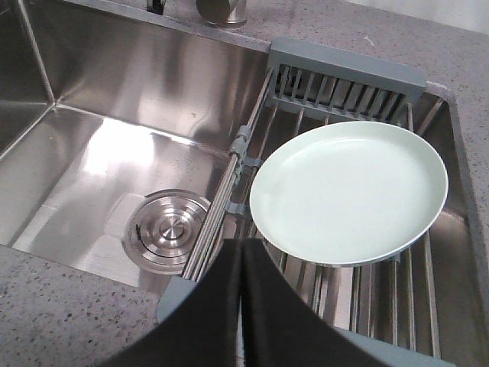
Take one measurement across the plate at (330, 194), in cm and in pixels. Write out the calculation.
Real span ≈ 17.8 cm
Edges: (250, 194), (446, 194)
Span in pixels = 446 - 250 = 196 px
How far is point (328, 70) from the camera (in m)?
0.47
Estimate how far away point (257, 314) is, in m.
0.08
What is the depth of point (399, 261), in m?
0.37
